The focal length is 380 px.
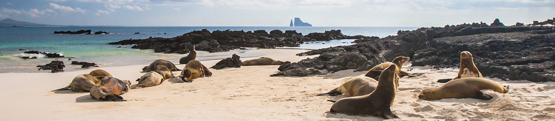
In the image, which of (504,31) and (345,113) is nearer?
(345,113)

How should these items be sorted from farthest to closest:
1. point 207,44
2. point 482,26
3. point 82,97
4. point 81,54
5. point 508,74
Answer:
1. point 207,44
2. point 81,54
3. point 482,26
4. point 508,74
5. point 82,97

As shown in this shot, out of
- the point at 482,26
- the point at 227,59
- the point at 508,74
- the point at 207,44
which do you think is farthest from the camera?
the point at 207,44

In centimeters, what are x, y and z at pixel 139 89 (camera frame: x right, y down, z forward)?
(-308, 64, 854)

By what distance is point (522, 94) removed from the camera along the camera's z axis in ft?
21.7

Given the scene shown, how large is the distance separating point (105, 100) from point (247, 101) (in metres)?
2.48

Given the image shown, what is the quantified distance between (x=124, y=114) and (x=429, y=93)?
481cm

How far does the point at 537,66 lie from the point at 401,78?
2.94m

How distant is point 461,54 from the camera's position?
8.45 metres

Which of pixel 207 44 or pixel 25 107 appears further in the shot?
pixel 207 44

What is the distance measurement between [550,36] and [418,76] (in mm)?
4969

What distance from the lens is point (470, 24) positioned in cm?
2062

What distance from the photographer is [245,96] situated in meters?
7.10

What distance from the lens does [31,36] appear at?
5962 centimetres

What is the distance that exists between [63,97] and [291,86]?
14.7 ft

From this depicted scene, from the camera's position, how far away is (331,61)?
1130cm

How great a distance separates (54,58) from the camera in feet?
63.8

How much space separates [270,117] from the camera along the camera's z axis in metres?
5.17

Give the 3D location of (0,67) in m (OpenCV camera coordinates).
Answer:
(-10.09, 0.25, 13.97)

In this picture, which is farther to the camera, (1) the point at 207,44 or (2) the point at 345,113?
(1) the point at 207,44

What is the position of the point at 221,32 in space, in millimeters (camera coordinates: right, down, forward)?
(-5548, -2810, 38188)

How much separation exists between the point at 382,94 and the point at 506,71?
16.4ft

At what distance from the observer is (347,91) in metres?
6.98
